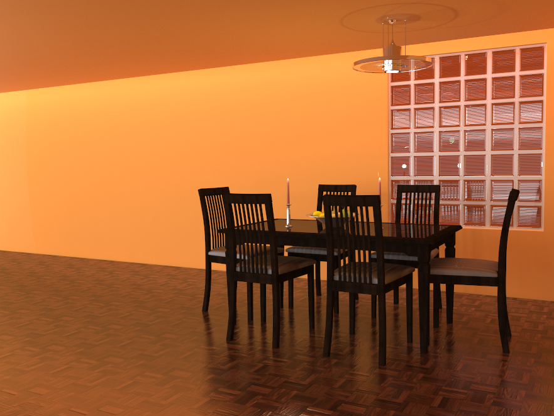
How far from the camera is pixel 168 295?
162 inches

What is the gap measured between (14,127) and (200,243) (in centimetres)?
281

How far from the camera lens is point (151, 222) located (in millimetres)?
5416

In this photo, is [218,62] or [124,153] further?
[124,153]

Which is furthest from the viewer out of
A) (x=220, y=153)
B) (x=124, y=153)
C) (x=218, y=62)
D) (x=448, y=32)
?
(x=124, y=153)

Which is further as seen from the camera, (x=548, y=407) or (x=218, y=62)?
(x=218, y=62)

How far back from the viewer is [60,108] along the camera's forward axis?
19.4ft

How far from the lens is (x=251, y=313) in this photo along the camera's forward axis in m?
3.41

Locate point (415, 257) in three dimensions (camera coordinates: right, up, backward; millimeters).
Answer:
(805, -289, -3228)

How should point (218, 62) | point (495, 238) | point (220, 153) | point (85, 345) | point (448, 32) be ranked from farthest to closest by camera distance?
point (220, 153)
point (218, 62)
point (495, 238)
point (448, 32)
point (85, 345)

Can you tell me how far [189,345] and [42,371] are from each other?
28.1 inches

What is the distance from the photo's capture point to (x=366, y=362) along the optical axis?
265 cm

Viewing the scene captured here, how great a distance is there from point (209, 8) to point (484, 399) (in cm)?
216

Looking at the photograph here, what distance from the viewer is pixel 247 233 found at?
2.94m

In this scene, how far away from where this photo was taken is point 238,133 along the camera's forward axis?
485cm

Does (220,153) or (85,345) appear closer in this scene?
(85,345)

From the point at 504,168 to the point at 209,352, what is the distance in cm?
237

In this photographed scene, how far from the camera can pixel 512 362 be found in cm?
260

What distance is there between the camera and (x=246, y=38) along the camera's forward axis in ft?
11.1

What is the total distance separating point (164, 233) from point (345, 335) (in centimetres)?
274

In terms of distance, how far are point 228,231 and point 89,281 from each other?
219 cm

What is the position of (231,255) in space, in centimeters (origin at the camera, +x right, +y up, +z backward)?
(-25, -25, -301)

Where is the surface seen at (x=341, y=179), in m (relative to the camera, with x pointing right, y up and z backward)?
(0.51, 0.23, -4.40)
